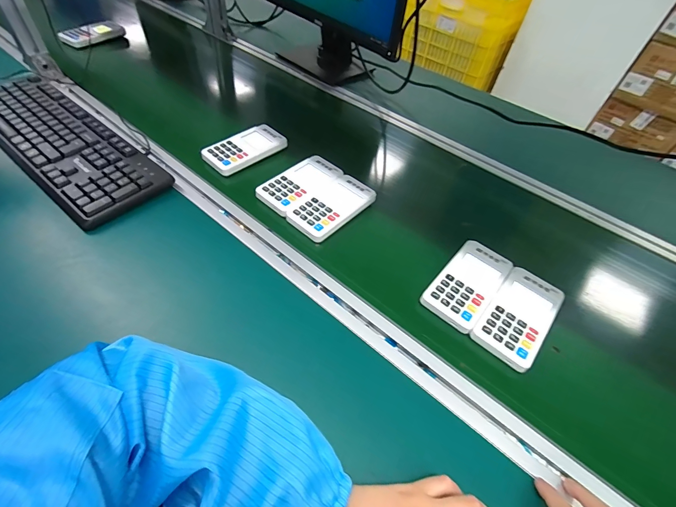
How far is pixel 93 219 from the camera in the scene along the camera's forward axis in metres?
0.45

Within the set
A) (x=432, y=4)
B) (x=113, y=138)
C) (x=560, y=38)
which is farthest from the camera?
(x=432, y=4)

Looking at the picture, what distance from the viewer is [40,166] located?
0.49 meters

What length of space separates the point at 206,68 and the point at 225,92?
29.4 cm

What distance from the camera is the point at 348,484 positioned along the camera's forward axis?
0.890ft

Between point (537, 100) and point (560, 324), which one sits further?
point (537, 100)

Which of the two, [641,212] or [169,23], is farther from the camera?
[641,212]

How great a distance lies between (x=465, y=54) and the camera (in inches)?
55.70

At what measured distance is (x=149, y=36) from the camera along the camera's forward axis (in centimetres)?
133.5

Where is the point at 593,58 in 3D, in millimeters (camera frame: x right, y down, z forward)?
(951, -725, 1258)

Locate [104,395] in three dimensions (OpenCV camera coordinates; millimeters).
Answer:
(-172, 105, 249)

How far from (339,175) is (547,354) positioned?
1166 mm

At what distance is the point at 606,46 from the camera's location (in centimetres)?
121.6

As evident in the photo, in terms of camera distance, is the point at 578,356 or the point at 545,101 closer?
the point at 578,356

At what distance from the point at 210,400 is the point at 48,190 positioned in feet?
1.34

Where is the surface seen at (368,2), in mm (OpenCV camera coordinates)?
(64, -519, 699)

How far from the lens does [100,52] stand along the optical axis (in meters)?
0.88

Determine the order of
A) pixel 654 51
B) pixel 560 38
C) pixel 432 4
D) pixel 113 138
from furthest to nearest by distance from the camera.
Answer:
1. pixel 432 4
2. pixel 560 38
3. pixel 654 51
4. pixel 113 138

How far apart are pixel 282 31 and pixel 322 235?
2.742 ft

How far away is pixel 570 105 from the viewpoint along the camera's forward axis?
1370 mm

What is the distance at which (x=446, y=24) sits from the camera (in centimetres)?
141.1

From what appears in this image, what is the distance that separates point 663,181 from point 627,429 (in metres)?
0.97

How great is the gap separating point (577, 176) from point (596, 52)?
48.3 centimetres
